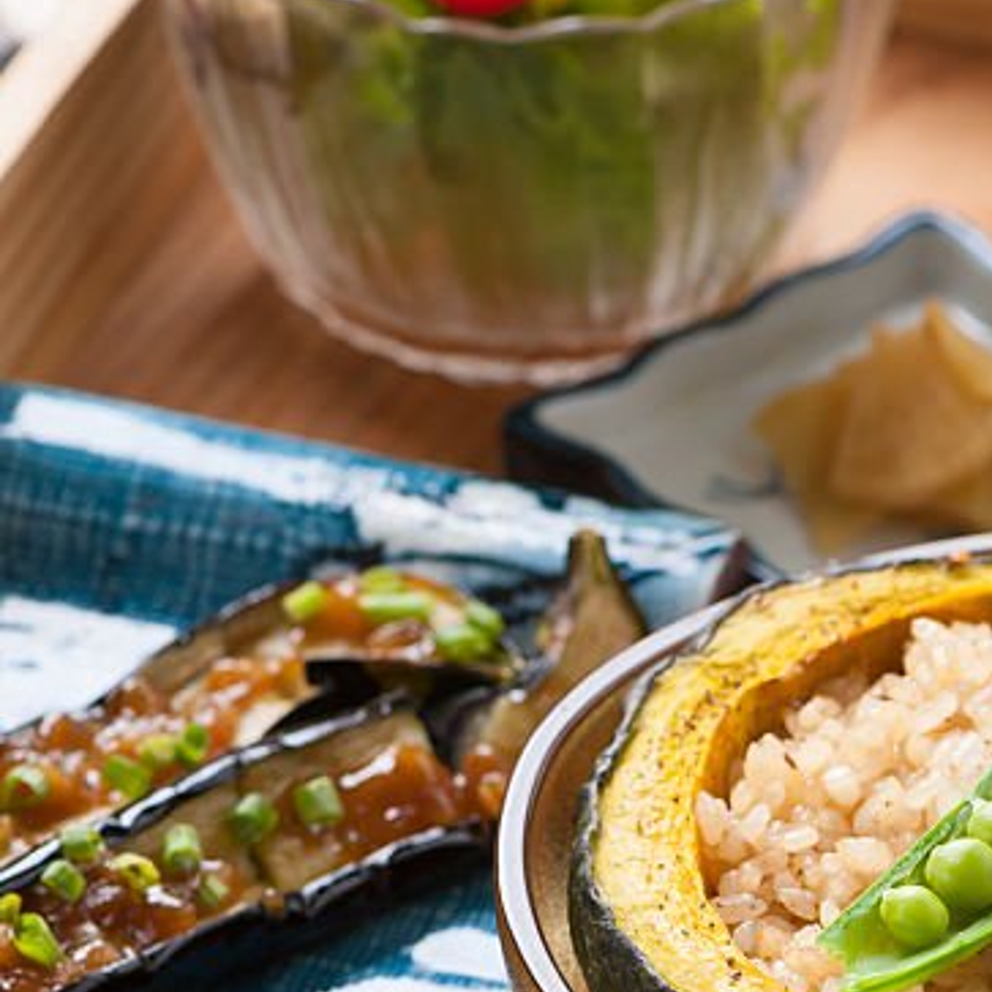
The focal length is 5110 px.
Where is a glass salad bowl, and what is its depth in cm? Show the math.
Pixel: (519, 145)
Edges: (213, 156), (843, 129)
Span in pixels = sqrt((843 - 213)^2 + (156 - 129)^2) = 631 px
True span ≈ 9.1 cm
Distance from the camera = focal length * true span / span in pixels = 5110 * 9.1 / 631 = 73.7 cm
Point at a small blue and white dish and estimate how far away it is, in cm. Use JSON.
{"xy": [832, 314], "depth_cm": 75.9}
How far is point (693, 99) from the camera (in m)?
0.732
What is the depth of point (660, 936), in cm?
57.5
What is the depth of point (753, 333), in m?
0.750
